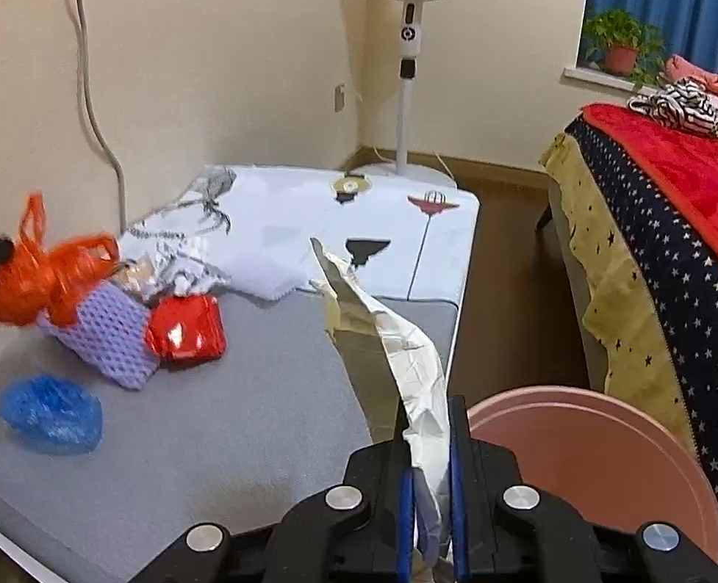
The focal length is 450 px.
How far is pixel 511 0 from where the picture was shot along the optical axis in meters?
1.28

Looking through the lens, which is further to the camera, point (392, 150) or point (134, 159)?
point (392, 150)

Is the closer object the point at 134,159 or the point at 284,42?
the point at 134,159

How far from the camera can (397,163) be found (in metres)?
1.53

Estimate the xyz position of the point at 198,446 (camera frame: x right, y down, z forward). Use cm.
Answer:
(-12.4, 11.4, 31.2)

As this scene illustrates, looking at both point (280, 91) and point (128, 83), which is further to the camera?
point (280, 91)

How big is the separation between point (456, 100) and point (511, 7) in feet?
1.37

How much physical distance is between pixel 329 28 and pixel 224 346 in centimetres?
113.9

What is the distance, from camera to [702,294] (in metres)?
0.33

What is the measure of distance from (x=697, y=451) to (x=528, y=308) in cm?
79.5

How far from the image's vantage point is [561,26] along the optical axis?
128.2 cm

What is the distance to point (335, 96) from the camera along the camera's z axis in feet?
4.49

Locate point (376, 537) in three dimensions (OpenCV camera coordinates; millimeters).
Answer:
(2, 42, 69)

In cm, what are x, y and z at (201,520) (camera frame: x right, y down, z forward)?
(-10.9, 14.8, 25.8)

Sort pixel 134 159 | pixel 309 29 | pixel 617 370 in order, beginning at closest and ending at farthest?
pixel 617 370
pixel 134 159
pixel 309 29

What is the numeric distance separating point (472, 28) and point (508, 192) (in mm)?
635

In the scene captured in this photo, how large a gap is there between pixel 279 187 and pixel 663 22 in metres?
2.14

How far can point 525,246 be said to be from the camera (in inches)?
51.90

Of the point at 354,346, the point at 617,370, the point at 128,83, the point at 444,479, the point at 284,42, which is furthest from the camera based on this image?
the point at 284,42

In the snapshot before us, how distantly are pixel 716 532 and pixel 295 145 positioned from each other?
1.19 meters

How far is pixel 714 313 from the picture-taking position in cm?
30.7

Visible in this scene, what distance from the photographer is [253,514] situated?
0.27 meters

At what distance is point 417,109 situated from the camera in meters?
1.60
